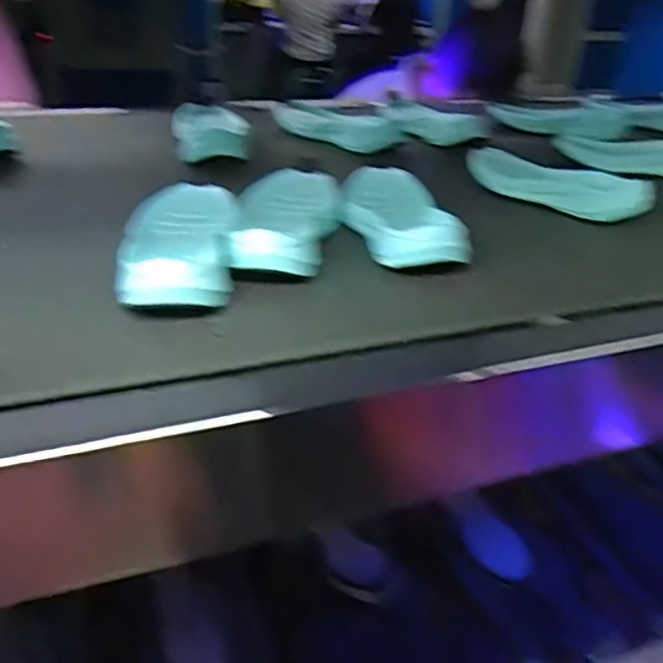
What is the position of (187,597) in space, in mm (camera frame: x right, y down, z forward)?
(-151, 279, 701)

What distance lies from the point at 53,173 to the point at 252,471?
0.451 metres

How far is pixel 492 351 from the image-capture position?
17.19 inches

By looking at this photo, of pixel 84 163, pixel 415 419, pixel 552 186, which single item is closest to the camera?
pixel 552 186

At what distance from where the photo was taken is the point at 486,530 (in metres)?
0.818

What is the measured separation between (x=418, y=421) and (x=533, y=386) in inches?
5.81

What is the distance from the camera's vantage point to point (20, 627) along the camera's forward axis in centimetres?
64.2

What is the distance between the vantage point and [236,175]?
31.88 inches

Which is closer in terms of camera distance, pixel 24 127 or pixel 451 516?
pixel 24 127

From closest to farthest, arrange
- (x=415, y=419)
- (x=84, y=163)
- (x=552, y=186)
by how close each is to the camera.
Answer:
(x=552, y=186) → (x=415, y=419) → (x=84, y=163)

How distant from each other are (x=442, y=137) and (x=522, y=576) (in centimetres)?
55.8

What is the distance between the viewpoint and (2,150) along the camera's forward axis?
2.355 feet

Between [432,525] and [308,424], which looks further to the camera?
[432,525]

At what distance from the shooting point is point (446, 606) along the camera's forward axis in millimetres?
807

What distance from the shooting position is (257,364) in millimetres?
413

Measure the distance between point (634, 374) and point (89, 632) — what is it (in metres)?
0.653

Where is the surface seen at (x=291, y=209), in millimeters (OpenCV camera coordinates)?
(-36, -109, 598)

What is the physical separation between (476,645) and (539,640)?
0.250ft

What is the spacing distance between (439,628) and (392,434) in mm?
246

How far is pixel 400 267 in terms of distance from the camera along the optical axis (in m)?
0.536

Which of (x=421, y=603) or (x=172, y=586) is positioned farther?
(x=421, y=603)

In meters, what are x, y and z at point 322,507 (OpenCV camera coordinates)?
(-0.010, 0.199, 0.758)

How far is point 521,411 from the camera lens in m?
0.806
